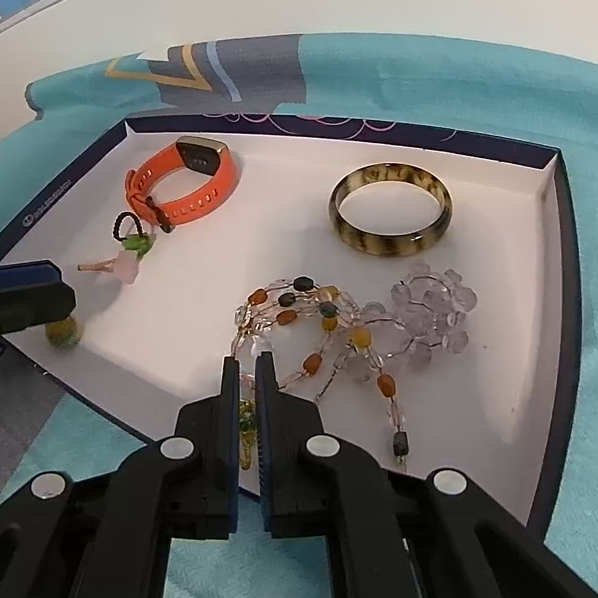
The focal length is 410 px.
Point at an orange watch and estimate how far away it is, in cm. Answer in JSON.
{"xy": [206, 156], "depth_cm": 24.3}
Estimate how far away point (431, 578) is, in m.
0.052
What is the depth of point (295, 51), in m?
0.297
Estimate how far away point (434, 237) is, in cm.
17.1
